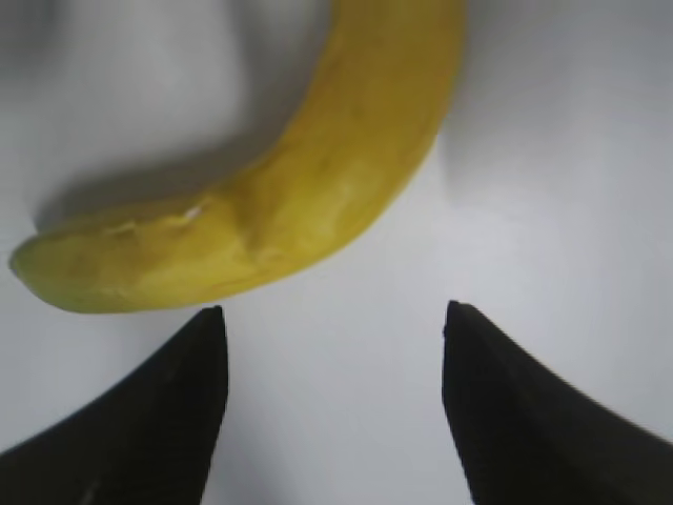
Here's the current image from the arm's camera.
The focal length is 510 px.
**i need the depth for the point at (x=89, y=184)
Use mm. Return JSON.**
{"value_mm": 203}

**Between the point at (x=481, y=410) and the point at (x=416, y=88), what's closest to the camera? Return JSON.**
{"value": "point at (x=481, y=410)"}

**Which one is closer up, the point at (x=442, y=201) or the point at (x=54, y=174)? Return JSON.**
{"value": "point at (x=442, y=201)"}

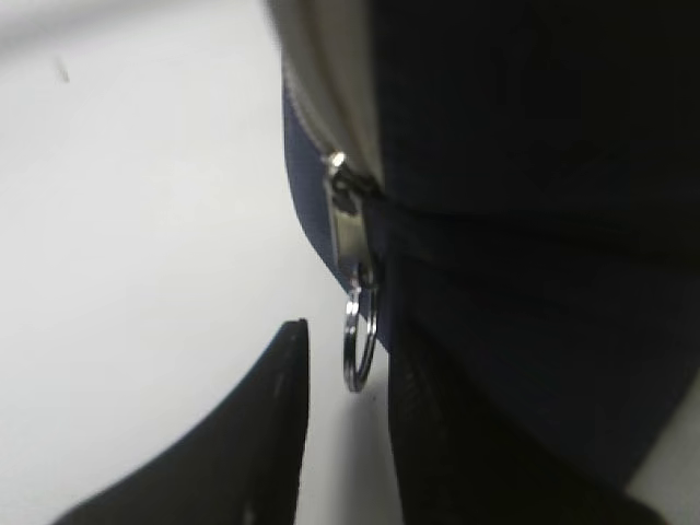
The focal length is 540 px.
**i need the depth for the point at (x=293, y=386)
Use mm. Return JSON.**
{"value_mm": 94}

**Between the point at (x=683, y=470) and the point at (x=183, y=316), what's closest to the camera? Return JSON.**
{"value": "point at (x=683, y=470)"}

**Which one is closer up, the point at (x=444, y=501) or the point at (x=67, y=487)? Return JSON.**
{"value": "point at (x=444, y=501)"}

